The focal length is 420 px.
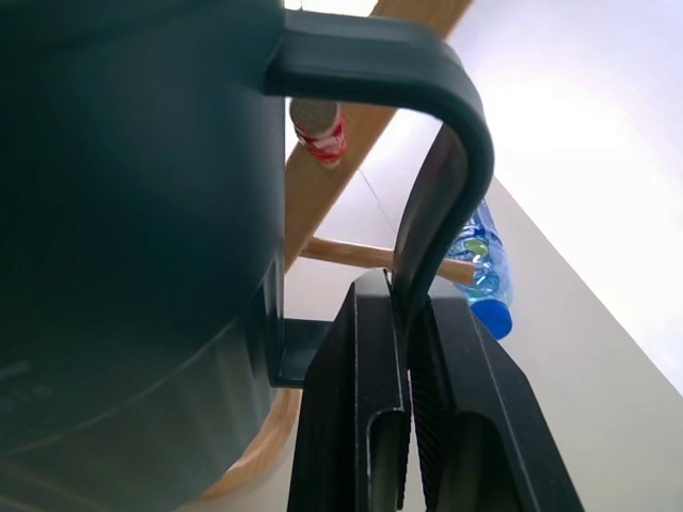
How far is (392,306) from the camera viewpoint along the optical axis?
76mm

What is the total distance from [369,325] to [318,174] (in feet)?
0.242

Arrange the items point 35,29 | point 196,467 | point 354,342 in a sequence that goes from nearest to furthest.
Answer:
point 35,29
point 354,342
point 196,467

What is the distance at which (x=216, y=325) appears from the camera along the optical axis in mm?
74

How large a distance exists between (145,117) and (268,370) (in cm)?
6.5

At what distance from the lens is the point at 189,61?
0.175 feet

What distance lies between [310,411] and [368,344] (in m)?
0.014

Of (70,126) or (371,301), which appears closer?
(70,126)

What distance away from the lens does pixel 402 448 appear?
62 mm

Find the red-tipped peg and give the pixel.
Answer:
(318, 130)

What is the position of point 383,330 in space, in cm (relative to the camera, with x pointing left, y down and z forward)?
(-0.8, 1.2, 7.0)

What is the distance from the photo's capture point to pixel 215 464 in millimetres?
98

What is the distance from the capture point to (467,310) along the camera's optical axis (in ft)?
0.243

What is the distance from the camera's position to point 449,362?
64 mm

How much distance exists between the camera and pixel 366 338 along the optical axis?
0.222 feet

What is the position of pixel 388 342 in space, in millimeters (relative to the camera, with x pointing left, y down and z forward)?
(-9, 14, 68)

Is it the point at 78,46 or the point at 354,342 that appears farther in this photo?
the point at 354,342
